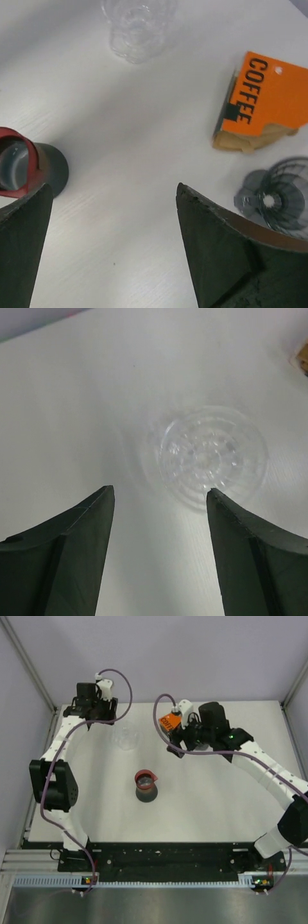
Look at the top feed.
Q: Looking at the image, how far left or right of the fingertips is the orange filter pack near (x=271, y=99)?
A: right: 20.4cm
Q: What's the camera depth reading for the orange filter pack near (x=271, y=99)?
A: 33.0cm
